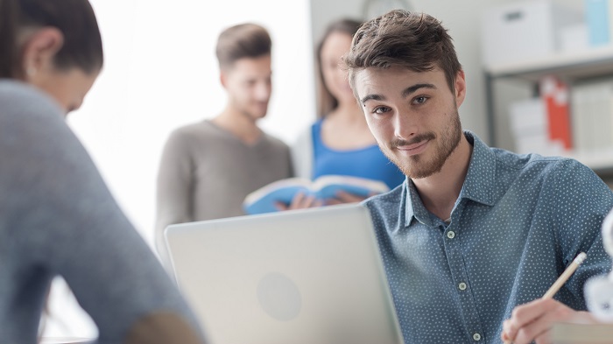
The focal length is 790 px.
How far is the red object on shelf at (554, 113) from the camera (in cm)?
327.9
